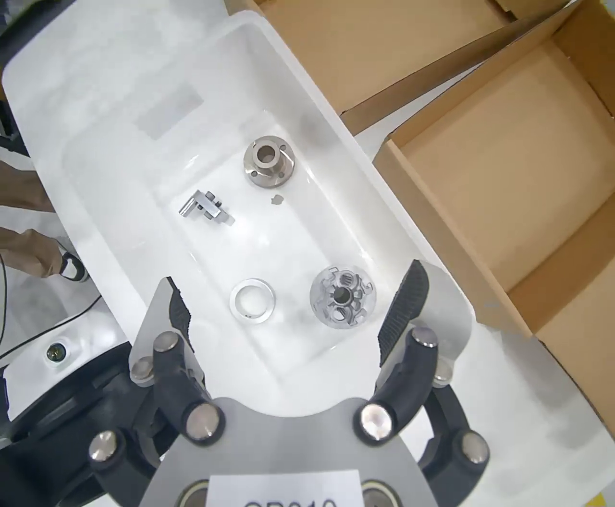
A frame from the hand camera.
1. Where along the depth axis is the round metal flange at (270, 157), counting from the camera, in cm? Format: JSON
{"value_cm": 25.0}
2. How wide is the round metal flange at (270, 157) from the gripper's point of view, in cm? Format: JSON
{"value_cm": 5.6}
